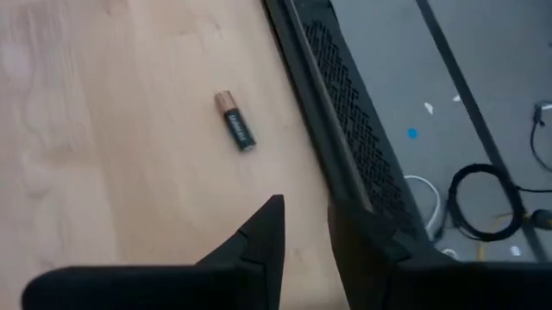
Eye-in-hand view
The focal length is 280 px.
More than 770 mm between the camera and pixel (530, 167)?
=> yes
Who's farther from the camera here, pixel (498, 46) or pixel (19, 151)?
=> pixel (498, 46)
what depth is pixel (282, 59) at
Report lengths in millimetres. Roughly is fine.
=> 247 mm
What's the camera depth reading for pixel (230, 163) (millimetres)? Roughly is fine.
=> 217 mm
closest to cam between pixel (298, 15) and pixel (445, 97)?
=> pixel (298, 15)
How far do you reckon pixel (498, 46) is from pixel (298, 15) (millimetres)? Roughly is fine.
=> 1763 mm
